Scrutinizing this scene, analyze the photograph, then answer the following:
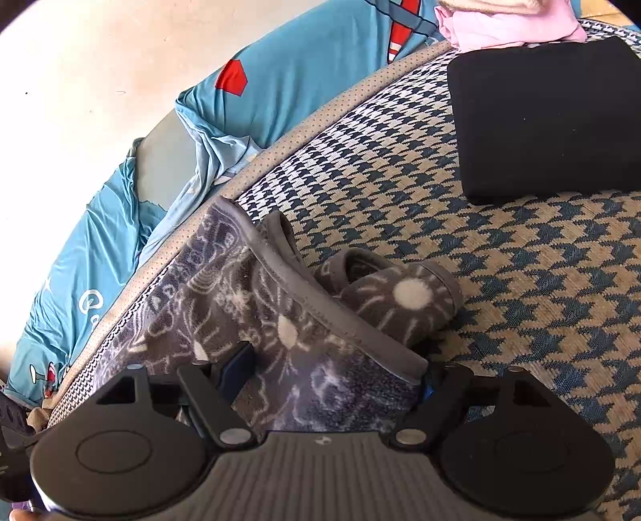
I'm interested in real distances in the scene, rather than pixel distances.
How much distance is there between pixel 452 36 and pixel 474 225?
1.166ft

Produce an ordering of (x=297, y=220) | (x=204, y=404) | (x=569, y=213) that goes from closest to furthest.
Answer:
(x=204, y=404), (x=569, y=213), (x=297, y=220)

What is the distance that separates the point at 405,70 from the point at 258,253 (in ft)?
1.318

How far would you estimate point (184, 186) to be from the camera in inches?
16.33

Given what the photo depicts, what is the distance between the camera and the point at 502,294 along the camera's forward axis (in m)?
0.140

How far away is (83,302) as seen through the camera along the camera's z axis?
456 millimetres

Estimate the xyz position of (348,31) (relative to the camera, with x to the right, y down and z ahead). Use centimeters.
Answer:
(4.1, -38.5, 34.8)

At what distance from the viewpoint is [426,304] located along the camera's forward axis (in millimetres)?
131

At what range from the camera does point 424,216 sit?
0.202 metres

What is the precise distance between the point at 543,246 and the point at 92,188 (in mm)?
673

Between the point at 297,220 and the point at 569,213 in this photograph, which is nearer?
the point at 569,213

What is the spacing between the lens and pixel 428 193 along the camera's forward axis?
0.212m

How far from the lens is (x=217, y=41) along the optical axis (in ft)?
1.230

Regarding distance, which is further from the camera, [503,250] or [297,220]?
[297,220]

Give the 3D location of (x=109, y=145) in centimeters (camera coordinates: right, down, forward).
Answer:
(-39.4, -24.6, 41.2)

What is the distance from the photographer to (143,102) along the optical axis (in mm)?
394

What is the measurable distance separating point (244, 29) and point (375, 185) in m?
0.418
